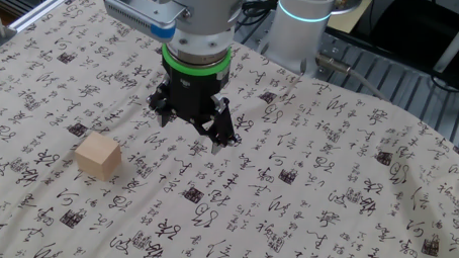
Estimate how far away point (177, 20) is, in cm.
51.3
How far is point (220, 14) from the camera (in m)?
0.504
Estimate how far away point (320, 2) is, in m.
0.983
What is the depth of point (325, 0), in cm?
98.1
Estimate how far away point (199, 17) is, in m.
0.501
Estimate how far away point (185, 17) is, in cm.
50.4
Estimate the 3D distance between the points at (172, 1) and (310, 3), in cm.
56.5
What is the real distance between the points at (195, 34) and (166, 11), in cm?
4.2
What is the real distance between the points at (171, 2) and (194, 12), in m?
0.028
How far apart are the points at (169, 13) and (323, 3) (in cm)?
57.0
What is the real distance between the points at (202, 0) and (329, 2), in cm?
59.1
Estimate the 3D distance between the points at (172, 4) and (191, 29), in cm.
3.4
